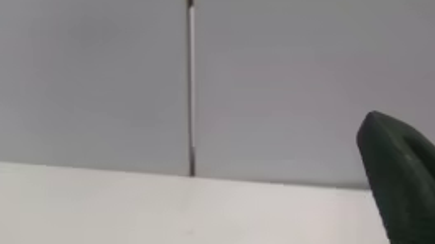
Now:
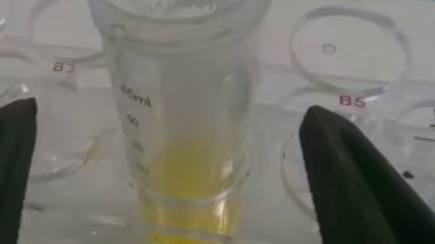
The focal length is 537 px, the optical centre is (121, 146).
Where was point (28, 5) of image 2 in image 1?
out of view
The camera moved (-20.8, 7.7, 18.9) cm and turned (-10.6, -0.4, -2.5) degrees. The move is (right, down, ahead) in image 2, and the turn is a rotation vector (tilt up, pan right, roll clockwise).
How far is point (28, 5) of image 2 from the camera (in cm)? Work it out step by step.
Same point in image 1: out of view, so can't triangulate
Depth by eye ≈ 26.7 cm
